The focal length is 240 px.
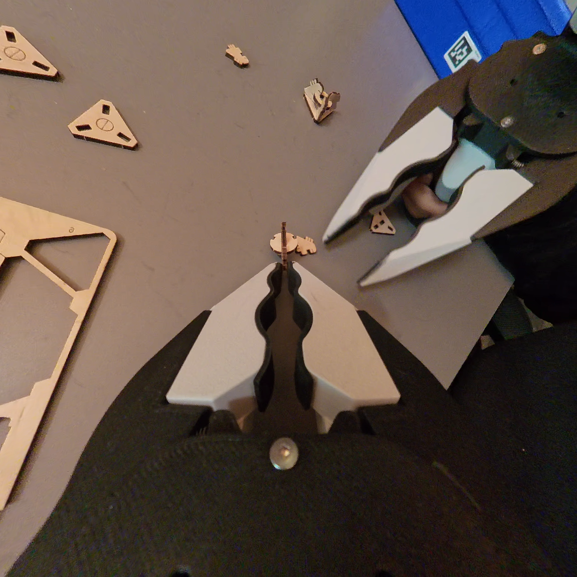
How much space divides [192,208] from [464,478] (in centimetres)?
15.9

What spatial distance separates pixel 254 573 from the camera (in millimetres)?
37

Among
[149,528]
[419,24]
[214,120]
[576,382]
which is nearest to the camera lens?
[149,528]

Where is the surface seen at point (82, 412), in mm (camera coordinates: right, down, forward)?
(-87, 52, 102)

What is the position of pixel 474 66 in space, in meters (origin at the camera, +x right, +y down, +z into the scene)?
(0.109, -0.131, 0.142)

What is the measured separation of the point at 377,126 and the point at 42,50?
0.849 feet

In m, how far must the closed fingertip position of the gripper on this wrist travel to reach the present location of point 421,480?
0.121

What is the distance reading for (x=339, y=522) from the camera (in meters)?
0.041

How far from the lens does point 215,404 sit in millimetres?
63

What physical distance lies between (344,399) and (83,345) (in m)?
0.114

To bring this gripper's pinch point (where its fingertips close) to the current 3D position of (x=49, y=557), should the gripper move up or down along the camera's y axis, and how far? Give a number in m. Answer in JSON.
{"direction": "down", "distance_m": 0.059}

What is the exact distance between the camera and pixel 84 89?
0.439 ft

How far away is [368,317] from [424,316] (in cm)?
14.9

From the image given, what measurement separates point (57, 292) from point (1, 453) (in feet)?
0.202

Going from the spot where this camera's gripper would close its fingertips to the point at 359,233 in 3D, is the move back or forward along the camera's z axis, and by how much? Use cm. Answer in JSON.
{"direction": "forward", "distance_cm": 4.9}

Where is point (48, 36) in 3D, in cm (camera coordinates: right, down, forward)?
(-13.1, -13.8, 13.2)

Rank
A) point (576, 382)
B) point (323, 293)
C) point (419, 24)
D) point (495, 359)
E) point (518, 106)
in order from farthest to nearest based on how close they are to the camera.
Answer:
1. point (419, 24)
2. point (495, 359)
3. point (576, 382)
4. point (518, 106)
5. point (323, 293)

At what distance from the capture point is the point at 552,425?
0.182 metres

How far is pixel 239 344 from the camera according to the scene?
0.264 ft

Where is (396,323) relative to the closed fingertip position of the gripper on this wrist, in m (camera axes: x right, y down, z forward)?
(0.087, 0.043, 0.043)

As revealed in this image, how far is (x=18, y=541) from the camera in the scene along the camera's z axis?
0.086 meters

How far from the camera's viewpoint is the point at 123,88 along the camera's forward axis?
144 millimetres

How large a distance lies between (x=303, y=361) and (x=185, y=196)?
0.123 m

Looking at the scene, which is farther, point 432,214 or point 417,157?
point 432,214

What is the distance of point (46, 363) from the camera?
10.1 centimetres

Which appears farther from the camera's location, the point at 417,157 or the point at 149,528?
the point at 417,157
